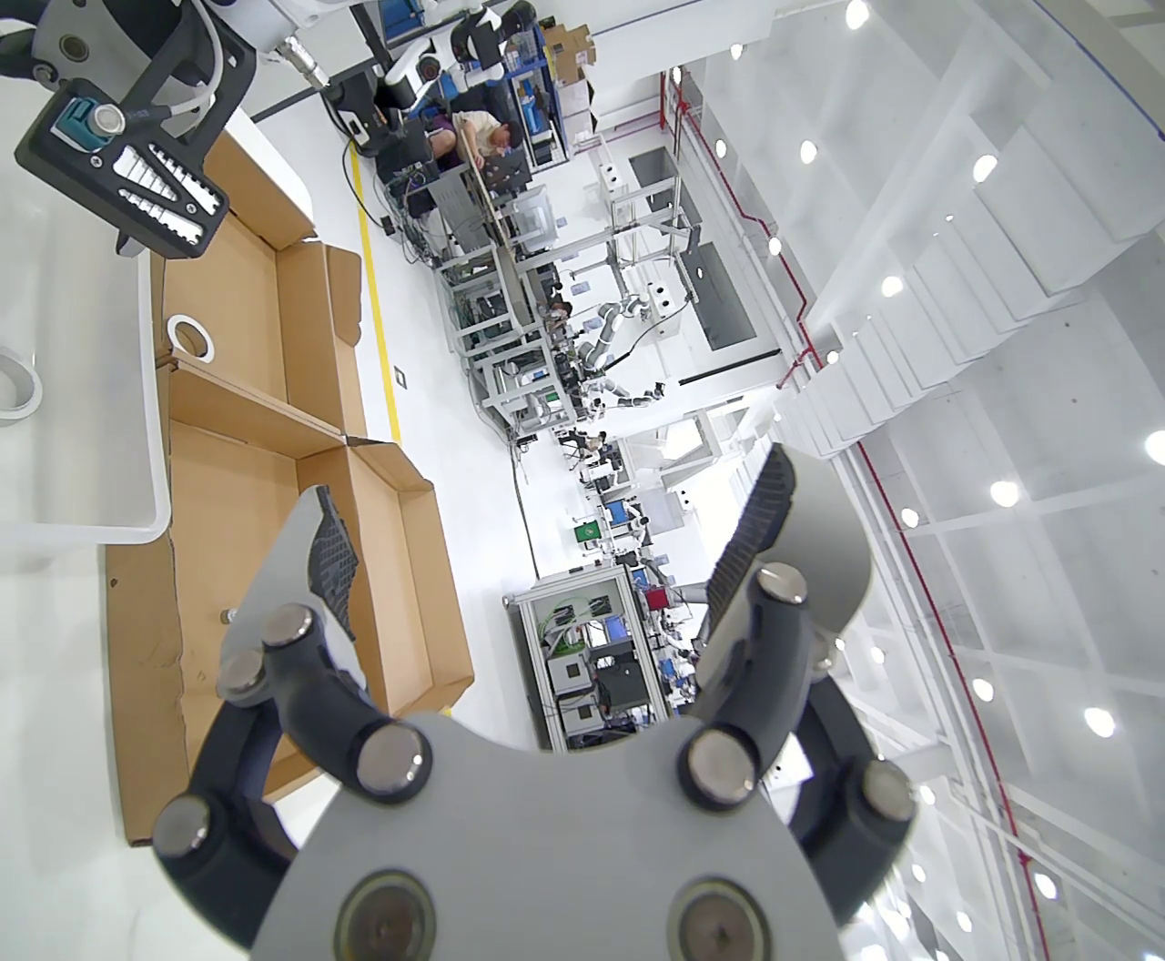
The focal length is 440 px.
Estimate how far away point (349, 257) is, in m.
0.655
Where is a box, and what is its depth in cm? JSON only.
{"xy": [568, 48], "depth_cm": 348.0}
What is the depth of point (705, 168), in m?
5.868
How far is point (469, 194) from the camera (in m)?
3.568
